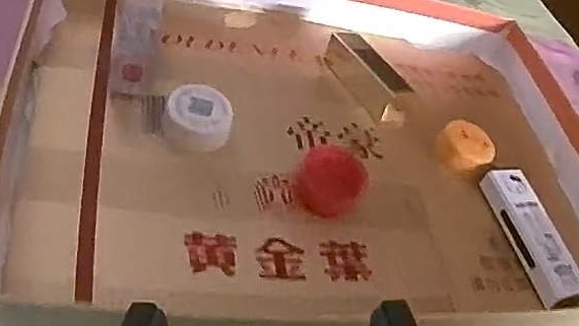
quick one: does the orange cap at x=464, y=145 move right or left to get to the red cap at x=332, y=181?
Left

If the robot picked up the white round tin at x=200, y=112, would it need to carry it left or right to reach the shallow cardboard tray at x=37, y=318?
Left

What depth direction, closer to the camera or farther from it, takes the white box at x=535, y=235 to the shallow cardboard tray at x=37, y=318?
Closer

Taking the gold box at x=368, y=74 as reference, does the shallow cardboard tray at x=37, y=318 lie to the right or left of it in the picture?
Left

